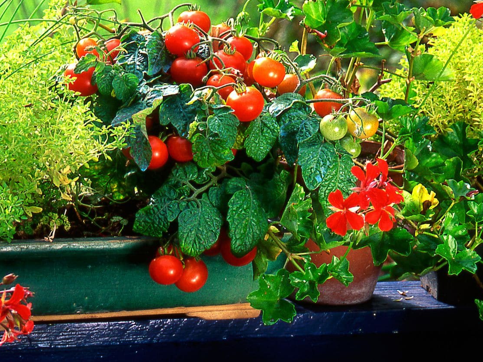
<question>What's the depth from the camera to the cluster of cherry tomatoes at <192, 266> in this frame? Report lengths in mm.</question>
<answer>1081 millimetres.</answer>
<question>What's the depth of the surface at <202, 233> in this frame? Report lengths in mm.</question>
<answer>1054 millimetres.</answer>
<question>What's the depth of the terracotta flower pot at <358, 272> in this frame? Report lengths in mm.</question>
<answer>1161 millimetres.</answer>
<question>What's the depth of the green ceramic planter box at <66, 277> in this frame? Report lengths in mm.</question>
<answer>1080 millimetres.</answer>
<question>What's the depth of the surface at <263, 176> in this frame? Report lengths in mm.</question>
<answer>1097 millimetres.</answer>
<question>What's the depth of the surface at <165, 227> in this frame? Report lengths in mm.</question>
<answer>1060 millimetres.</answer>
